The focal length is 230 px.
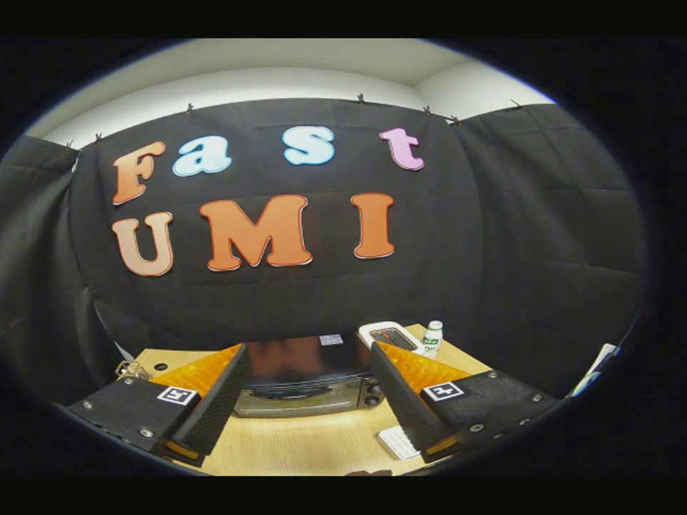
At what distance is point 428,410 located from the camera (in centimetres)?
6.8

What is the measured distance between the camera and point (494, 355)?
91.8 centimetres

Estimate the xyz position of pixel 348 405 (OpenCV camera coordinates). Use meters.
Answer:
(0.027, 0.384, 0.431)

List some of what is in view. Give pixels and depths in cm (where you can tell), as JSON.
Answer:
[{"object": "pale wooden tabletop", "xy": [303, 443]}, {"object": "toaster oven", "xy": [303, 379], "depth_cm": 38.9}, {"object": "small white bottle", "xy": [432, 337], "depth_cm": 57.2}]

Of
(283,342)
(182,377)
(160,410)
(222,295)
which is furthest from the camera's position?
(222,295)

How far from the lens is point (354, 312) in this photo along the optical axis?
88.5 centimetres

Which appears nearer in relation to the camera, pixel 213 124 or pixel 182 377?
pixel 182 377

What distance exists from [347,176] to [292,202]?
23.2cm

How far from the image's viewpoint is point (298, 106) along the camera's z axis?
2.388 ft

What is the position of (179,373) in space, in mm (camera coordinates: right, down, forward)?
(-81, 68, 83)

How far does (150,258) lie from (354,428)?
35.98 inches

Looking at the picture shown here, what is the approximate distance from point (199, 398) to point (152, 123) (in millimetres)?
1129

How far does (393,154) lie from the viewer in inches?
33.66

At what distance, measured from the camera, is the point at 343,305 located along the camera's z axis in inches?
34.20

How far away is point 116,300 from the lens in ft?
2.016

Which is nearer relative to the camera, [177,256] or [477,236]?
[177,256]

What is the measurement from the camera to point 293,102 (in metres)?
0.720

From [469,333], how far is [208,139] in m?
1.569
